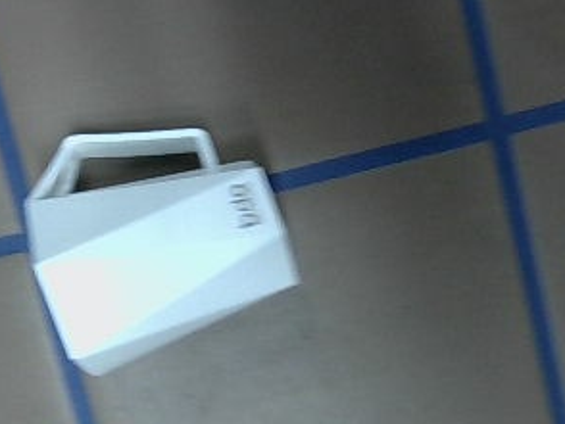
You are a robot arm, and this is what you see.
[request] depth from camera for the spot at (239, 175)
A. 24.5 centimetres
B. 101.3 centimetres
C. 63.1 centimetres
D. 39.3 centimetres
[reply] D.
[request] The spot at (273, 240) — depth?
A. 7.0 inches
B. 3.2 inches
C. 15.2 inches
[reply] C.
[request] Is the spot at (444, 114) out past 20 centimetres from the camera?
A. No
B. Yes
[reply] B.
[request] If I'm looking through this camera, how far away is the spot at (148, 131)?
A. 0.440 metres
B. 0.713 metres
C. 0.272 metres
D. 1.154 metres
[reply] A.
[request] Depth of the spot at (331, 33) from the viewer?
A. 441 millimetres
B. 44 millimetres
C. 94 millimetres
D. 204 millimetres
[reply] A.
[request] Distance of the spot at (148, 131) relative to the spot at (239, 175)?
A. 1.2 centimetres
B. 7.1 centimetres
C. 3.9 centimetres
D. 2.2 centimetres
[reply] B.
